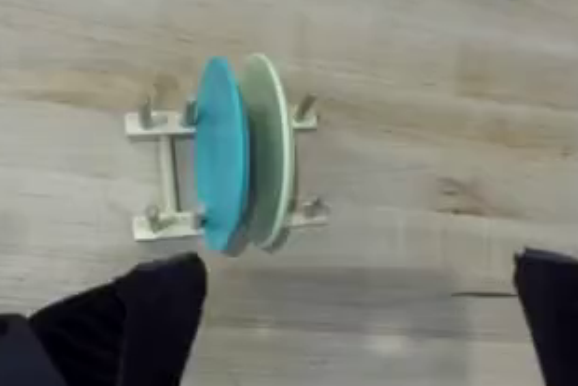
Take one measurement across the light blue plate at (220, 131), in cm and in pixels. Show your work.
Physical size: about 10.7 cm
Opposite edges: (221, 58), (221, 250)
Size in pixels = 250 - 58 = 192 px
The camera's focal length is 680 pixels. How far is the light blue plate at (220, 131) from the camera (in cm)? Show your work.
Depth = focal length * physical size / size in pixels = 680 * 10.7 / 192 = 37.9 cm
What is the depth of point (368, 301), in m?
0.48
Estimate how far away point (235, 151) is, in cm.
35.6
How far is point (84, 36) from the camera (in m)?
0.46
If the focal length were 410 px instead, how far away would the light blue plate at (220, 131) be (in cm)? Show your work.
Depth = focal length * physical size / size in pixels = 410 * 10.7 / 192 = 22.8 cm
